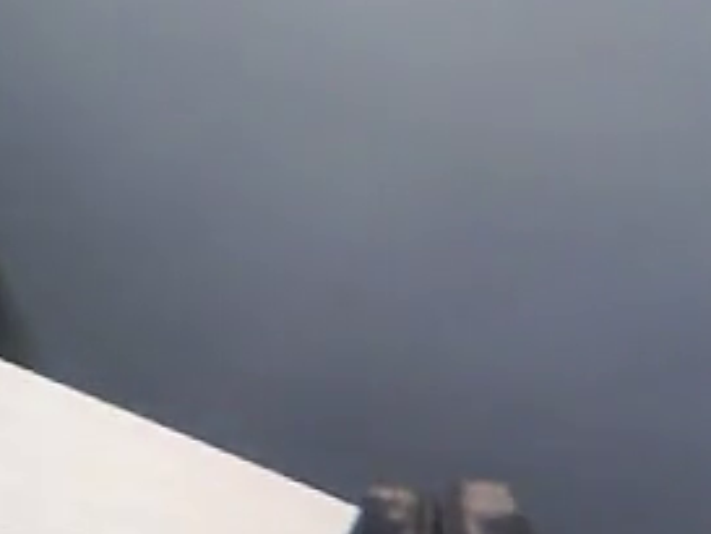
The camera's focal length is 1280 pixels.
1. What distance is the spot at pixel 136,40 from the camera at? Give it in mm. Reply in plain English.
Roughly 911 mm.
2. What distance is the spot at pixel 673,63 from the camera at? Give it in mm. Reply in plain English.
Roughly 769 mm.
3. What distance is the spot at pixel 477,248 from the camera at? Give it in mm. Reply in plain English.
Roughly 888 mm.
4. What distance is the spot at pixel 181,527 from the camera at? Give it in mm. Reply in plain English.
Roughly 616 mm.
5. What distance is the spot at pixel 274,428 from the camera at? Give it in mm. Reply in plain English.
Roughly 1061 mm.
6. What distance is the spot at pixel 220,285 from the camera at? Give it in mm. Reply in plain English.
Roughly 1001 mm.
